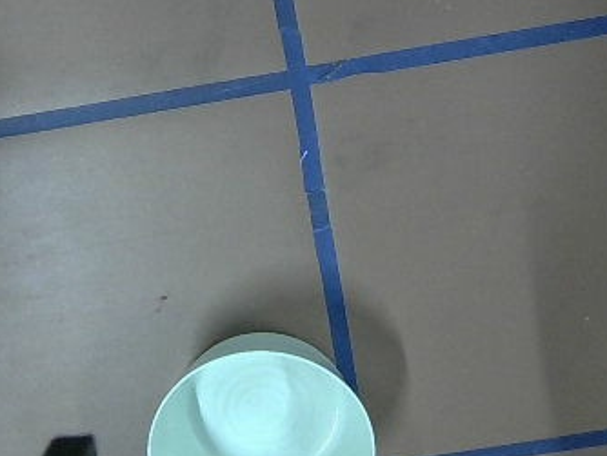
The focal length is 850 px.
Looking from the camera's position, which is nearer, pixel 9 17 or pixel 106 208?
pixel 9 17

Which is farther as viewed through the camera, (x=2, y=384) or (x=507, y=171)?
(x=2, y=384)

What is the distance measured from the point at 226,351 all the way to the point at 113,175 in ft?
0.363

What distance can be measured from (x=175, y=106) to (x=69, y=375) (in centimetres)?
16.9

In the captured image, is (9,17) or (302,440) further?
(302,440)

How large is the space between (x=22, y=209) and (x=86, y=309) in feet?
0.218

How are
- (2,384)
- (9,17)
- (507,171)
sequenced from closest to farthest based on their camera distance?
(9,17) < (507,171) < (2,384)

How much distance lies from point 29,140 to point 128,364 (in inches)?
5.46

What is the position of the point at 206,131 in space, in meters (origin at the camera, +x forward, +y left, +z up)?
(0.442, 0.051, 0.051)

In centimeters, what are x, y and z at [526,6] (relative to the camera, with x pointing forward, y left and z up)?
(42.3, -11.3, 11.2)

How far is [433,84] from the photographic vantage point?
17.16 inches

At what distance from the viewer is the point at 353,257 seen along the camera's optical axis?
46.8 cm

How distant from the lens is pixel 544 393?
1.637 feet

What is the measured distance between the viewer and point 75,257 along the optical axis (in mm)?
465

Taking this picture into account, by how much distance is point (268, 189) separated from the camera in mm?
454

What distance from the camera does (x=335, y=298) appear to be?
47.6 centimetres

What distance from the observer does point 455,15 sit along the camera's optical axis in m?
0.424

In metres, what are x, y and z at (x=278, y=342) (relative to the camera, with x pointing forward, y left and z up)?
(0.461, 0.013, -0.061)

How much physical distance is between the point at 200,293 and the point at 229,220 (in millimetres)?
46

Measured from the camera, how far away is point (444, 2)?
1.382ft

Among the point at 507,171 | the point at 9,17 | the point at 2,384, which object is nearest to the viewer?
the point at 9,17

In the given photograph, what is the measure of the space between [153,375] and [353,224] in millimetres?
144

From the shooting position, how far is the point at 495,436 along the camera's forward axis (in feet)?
1.668
